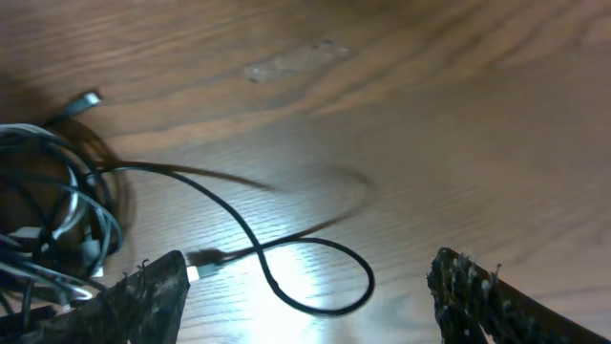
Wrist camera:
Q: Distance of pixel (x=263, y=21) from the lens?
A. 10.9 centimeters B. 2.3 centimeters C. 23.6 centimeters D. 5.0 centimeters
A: C. 23.6 centimeters
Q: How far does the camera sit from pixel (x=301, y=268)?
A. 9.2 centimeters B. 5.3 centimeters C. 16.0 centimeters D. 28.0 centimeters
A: D. 28.0 centimeters
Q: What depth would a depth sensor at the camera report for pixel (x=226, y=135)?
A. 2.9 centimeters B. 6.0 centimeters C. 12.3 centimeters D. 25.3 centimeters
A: D. 25.3 centimeters
